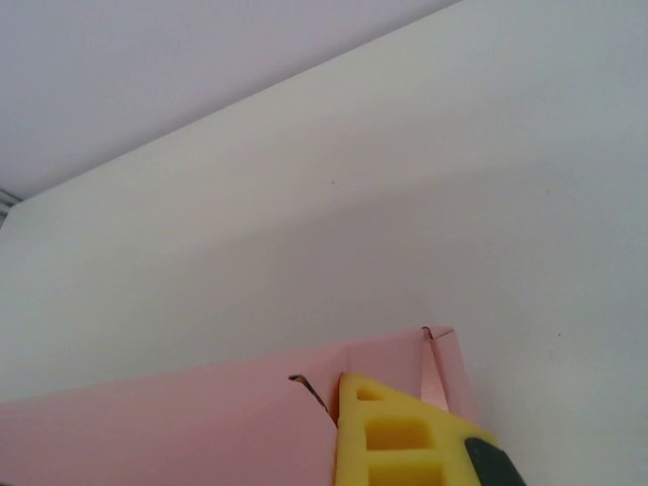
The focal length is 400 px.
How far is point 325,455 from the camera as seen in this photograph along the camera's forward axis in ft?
0.204

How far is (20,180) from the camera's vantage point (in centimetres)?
63.6

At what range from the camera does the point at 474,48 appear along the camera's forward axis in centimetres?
33.3

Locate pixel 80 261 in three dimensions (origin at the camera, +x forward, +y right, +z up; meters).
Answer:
(0.461, -0.288, -0.022)

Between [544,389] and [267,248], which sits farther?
[267,248]

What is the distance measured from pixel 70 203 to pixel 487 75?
54.7 cm

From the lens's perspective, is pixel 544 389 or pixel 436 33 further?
pixel 436 33

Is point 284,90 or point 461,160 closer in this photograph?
point 461,160

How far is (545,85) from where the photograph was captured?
283mm

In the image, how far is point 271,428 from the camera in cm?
7.1

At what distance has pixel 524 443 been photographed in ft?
0.622

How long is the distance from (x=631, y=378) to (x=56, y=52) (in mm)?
583

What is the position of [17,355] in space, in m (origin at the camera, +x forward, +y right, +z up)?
(0.426, -0.335, -0.123)

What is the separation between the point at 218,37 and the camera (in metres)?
0.425

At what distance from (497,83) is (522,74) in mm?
18

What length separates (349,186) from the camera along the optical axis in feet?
1.060

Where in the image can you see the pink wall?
[181,434]

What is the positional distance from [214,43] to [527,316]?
0.408m
